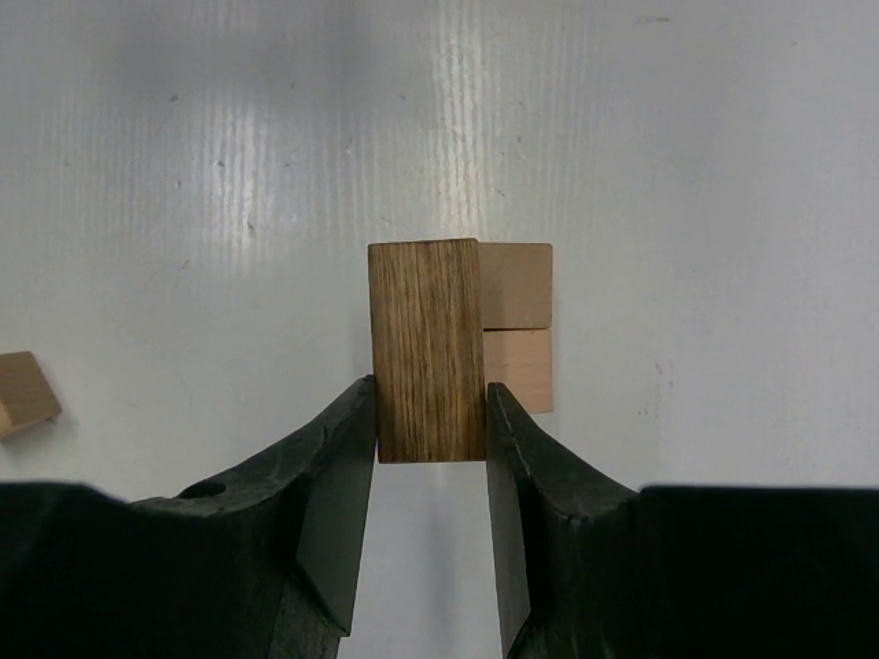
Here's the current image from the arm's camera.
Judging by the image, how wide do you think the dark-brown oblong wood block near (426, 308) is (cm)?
About 2.9 centimeters

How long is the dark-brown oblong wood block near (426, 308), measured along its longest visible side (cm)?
About 5.8 centimeters

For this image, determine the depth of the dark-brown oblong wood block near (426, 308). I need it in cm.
About 14.4 centimeters

